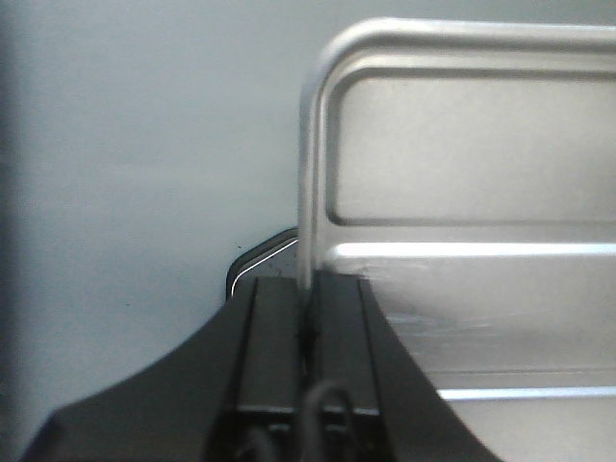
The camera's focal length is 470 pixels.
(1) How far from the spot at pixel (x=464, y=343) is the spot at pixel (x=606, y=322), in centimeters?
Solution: 4.3
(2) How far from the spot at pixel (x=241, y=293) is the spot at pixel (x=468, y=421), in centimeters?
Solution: 8.9
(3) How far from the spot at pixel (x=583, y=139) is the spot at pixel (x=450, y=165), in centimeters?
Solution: 3.7
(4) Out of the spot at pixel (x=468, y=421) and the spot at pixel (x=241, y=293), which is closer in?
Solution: spot at pixel (x=241, y=293)
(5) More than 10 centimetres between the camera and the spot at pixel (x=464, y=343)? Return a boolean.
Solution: True
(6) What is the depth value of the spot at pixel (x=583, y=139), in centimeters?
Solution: 13.0
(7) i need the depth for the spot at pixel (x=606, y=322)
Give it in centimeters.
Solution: 14.3
